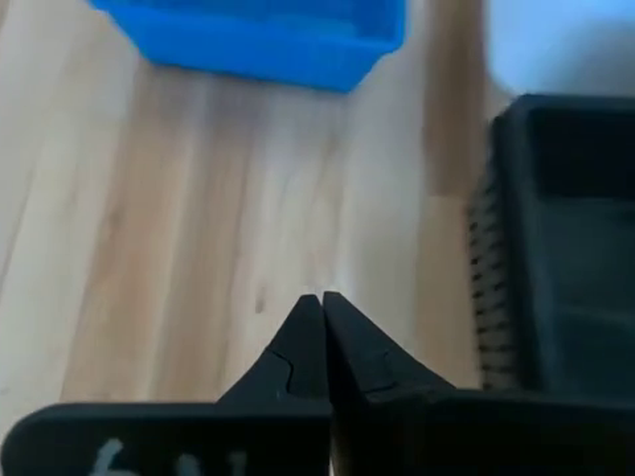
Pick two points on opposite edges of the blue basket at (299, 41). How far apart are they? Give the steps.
Real size ≈ 14.0 cm
Opposite edges: (136, 45), (400, 45)
Size in pixels = 400 − 136 = 264 px
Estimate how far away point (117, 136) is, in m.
0.25
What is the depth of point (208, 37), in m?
0.22
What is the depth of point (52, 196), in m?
0.24
